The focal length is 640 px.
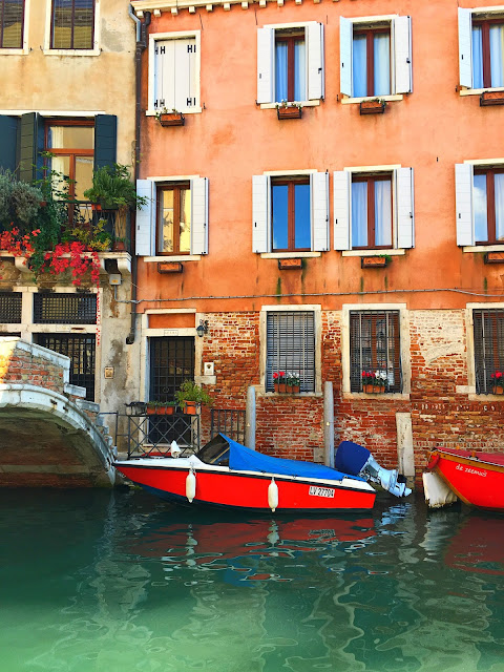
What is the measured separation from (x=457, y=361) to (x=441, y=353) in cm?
27

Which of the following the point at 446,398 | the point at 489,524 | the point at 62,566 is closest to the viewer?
the point at 62,566

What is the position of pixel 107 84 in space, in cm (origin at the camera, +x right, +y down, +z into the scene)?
(-250, -435, 1109)

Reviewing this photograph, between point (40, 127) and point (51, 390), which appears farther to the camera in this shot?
point (40, 127)

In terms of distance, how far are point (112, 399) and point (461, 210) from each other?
6368 millimetres

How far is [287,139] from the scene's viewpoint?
35.1ft

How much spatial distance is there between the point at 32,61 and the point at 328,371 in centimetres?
741

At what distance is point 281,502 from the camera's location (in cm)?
841

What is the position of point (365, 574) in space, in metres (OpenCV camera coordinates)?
(1.08, 2.26, 6.07)

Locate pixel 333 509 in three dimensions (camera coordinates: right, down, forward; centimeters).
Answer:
(108, 230, 848)

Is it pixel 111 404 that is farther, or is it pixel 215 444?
pixel 111 404

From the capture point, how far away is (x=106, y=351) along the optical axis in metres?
10.6

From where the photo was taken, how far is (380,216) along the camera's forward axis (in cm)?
1059

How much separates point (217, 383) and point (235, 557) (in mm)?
4119

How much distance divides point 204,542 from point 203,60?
8.02 meters

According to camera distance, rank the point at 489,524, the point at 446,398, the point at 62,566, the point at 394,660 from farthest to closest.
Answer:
the point at 446,398
the point at 489,524
the point at 62,566
the point at 394,660

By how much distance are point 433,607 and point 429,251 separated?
6280 mm

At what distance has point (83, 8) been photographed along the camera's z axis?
1134 centimetres

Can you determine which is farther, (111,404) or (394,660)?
(111,404)

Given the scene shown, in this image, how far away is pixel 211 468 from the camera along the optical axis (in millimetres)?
8359

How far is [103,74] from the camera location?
36.5 feet

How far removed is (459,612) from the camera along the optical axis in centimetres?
512

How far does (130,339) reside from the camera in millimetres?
10602
